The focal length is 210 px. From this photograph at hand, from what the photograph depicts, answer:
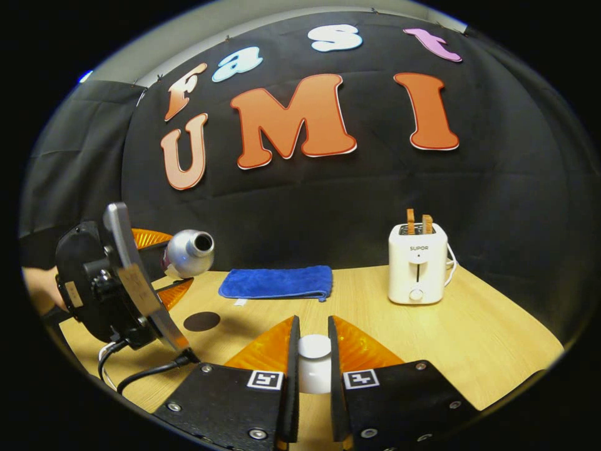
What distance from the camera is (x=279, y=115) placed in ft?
1.65

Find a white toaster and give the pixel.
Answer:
(417, 264)

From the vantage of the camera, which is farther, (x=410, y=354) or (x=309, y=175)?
(x=309, y=175)

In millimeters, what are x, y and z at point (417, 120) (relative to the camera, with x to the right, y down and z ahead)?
(300, -318, 391)

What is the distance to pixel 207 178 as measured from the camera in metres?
0.63

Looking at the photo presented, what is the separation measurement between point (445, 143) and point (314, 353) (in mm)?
575

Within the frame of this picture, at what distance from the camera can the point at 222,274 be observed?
2.242 ft

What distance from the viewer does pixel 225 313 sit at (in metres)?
0.40

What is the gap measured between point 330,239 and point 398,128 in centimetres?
40.7

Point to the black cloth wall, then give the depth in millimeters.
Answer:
[347,200], 529 millimeters

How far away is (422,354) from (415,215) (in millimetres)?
410

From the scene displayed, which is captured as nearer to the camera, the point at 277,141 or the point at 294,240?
the point at 277,141

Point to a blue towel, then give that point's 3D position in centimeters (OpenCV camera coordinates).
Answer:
(278, 283), at (-6.2, 17.8, 52.3)

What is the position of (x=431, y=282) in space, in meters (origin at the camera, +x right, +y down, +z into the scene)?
(0.236, 0.116, 0.294)

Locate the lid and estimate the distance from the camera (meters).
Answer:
[314,350], 0.099 meters

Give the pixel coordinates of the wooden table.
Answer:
(491, 338)

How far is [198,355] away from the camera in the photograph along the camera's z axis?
0.773ft

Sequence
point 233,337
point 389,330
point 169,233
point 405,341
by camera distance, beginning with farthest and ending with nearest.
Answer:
1. point 169,233
2. point 233,337
3. point 389,330
4. point 405,341

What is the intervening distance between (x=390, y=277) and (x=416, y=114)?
472mm

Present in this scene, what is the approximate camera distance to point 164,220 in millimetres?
748

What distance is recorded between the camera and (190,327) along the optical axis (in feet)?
1.08

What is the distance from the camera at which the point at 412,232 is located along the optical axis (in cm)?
37.4
